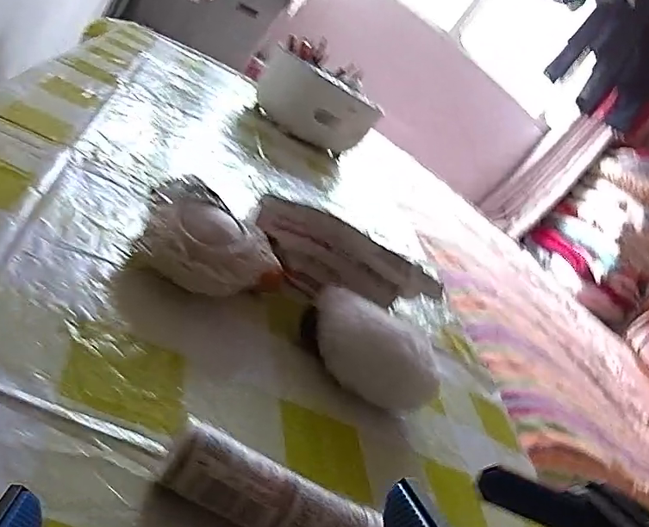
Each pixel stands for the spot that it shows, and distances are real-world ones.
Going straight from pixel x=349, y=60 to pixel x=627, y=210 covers 1.7 m.
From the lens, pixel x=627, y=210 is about 2.6 m away.
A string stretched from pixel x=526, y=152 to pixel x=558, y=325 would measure 2.3 m.
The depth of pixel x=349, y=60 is 2.7 m.
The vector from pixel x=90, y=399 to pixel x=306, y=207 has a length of 0.2 m.
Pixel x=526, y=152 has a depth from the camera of 3.1 m.
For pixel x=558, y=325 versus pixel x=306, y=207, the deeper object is pixel x=558, y=325.
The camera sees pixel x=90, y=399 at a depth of 0.2 m.
